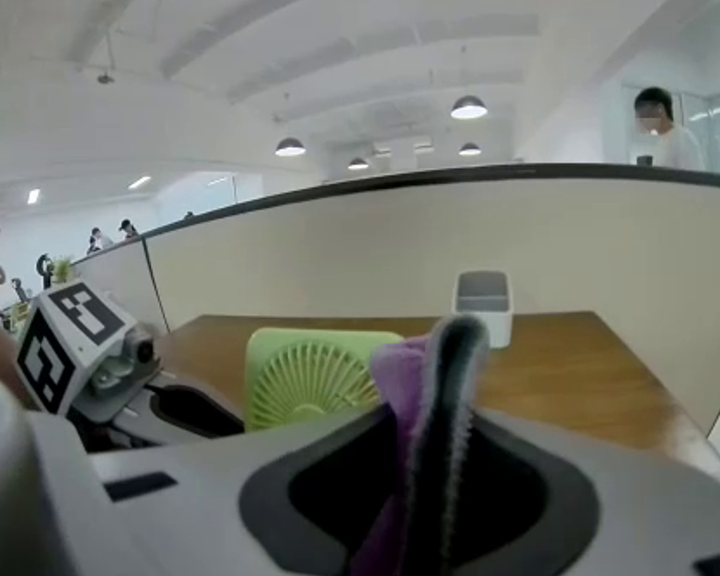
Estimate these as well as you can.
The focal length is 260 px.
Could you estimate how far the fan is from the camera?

17.2 centimeters.

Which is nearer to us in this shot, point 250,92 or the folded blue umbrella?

No folded blue umbrella in view, so I can't say.

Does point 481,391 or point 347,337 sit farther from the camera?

Point 481,391.

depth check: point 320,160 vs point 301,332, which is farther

Point 320,160.

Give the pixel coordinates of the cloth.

410,372

